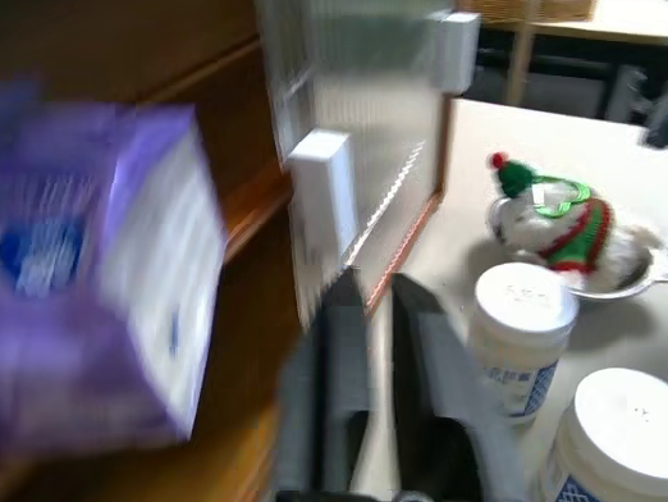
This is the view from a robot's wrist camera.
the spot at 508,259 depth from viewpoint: 489 millimetres
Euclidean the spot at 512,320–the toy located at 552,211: 163 millimetres
